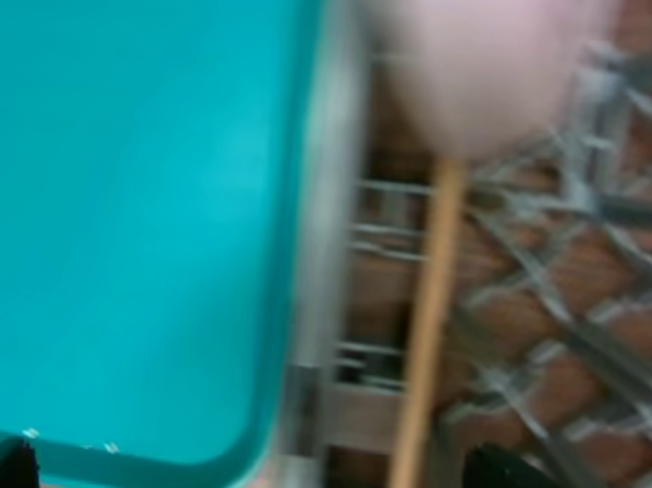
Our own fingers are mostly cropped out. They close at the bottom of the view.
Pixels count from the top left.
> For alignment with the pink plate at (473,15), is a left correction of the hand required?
no
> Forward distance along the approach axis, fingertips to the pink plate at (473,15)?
41 millimetres more.
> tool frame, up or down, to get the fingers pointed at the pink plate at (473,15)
You'd move up.
